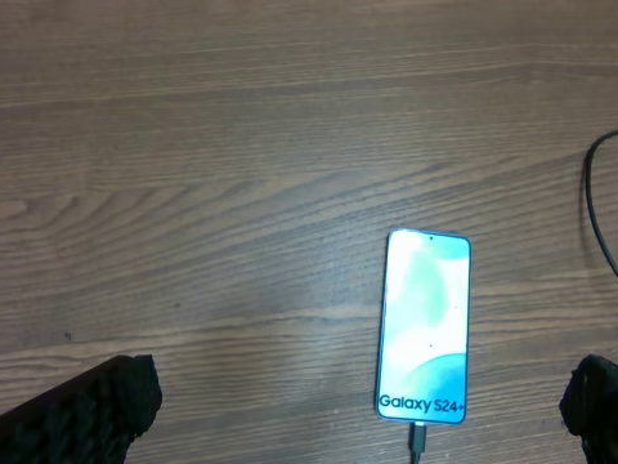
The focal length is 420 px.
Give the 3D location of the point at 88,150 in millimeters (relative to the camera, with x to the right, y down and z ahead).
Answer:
(-190, -71, 378)

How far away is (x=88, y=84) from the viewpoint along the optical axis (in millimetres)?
392

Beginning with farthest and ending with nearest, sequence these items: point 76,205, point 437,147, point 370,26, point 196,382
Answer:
point 370,26 → point 437,147 → point 76,205 → point 196,382

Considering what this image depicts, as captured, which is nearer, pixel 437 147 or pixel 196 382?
pixel 196 382

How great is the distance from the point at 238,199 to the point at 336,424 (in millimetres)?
205

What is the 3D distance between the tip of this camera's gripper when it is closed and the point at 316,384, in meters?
0.261

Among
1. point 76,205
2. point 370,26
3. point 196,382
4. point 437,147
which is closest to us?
point 196,382

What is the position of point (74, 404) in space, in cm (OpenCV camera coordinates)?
(-3.8, 2.8, 7.1)

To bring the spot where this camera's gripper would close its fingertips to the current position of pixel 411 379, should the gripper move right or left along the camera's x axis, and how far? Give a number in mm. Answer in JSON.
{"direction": "right", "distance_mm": 76}

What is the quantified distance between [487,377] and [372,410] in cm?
10.3

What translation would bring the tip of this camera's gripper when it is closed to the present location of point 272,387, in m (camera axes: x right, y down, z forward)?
(-0.036, 0.091, 0.244)

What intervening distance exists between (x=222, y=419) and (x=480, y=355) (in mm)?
220

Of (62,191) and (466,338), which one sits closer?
(466,338)

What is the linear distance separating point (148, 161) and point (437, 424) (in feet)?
1.088

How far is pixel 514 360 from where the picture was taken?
34.9 centimetres

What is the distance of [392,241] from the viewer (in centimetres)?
36.0

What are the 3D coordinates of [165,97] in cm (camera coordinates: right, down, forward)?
(-13.0, -12.2, 39.2)

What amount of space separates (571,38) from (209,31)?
0.380 metres

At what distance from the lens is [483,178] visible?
0.386 meters

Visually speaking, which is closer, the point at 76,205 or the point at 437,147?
the point at 76,205

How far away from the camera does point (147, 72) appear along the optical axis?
39.7cm

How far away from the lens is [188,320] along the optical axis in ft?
1.144

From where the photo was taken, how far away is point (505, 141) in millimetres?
396

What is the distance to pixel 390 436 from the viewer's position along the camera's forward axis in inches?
13.10

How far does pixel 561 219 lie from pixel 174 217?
0.356 metres

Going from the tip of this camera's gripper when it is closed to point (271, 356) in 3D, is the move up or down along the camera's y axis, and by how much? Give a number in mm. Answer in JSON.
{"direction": "down", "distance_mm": 67}

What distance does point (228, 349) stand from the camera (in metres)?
0.344
